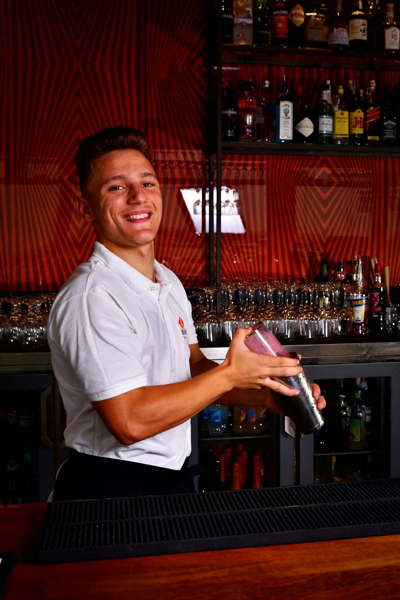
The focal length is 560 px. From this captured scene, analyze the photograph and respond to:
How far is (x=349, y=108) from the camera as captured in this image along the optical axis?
10.5 ft

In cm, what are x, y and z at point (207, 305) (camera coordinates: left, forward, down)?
(-4, 287, 3)

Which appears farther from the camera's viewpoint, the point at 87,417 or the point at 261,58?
the point at 261,58

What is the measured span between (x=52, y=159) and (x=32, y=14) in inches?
30.3

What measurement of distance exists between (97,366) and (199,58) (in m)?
2.54

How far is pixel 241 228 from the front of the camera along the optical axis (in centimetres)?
330

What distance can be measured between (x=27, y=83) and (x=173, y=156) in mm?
874

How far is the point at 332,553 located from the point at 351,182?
2.82m

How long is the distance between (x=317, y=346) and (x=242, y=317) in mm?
381

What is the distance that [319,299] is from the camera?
9.67ft

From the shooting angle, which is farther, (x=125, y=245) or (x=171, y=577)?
(x=125, y=245)

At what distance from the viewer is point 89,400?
126cm

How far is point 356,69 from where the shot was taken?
327 centimetres

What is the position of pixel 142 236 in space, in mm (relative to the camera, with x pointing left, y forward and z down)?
(143, 1399, -158)

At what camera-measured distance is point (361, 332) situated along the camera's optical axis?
283 cm

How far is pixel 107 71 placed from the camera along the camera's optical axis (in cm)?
312

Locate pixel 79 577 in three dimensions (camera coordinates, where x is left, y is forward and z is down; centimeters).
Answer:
(17, 80, 40)

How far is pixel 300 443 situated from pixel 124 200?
160 cm

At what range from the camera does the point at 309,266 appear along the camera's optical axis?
133 inches

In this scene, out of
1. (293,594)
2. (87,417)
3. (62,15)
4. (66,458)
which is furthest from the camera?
(62,15)

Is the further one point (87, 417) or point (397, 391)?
point (397, 391)

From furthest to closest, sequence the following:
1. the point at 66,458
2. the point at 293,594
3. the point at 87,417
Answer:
1. the point at 66,458
2. the point at 87,417
3. the point at 293,594

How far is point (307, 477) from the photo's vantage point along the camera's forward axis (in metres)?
2.56
